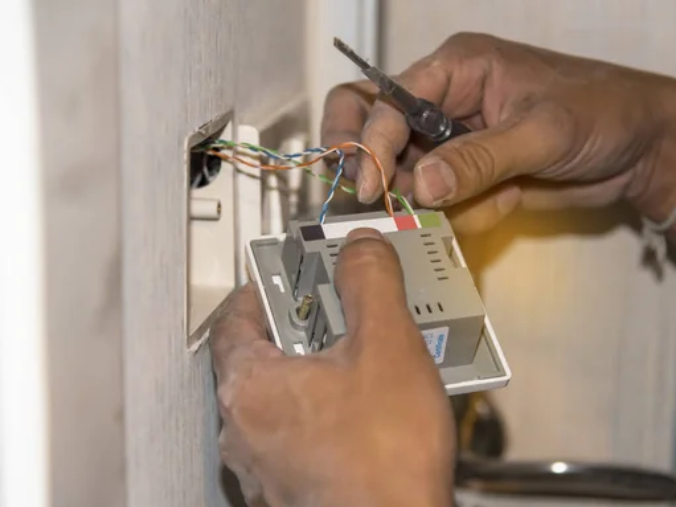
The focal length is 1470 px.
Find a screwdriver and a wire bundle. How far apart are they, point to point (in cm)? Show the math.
Screwdriver: pixel (409, 102), depth ≈ 61.7 cm
Wire bundle: pixel (307, 164), depth ≈ 59.3 cm
Gap in the image plane ≈ 5.0 cm
Depth gap = 61.7 - 59.3 = 2.4 cm
Total distance = √(gap in the image plane² + depth gap²) = √(5.0² + 2.4²) = 5.5 cm
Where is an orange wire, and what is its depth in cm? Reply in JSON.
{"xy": [314, 162], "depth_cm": 58.9}
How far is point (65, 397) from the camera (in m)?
0.44
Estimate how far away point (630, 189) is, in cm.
73.3
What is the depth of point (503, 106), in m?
0.69
